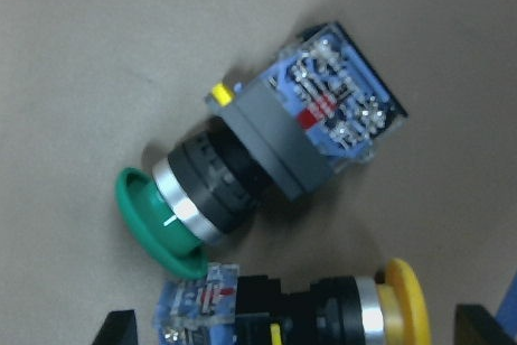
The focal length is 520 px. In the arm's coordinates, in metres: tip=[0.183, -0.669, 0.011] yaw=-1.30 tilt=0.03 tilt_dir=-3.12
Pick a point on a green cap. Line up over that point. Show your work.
Green cap: pixel (162, 234)
Where the gripper would land: (291, 319)
Error right in the image ≈ -0.037 m
Error up in the image ≈ 0.031 m
Image right, in the arm's axes = (cos(yaw), sin(yaw)) = (cos(-1.30), sin(-1.30)) = (0.267, -0.964)
Image up, in the arm's axes = (-sin(yaw), cos(yaw)) = (0.964, 0.267)
Move = error right × image right + error up × image up = -0.037 × (0.267, -0.964) + 0.031 × (0.964, 0.267) = (0.020, 0.044) m
New position = tip + move = (0.183, -0.669) + (0.020, 0.044) = (0.203, -0.625) m
Length of the move = √(0.020² + 0.044²) = 0.048 m
Already lined up (within 0.02 m)? 0.048 ≥ 0.02, so no
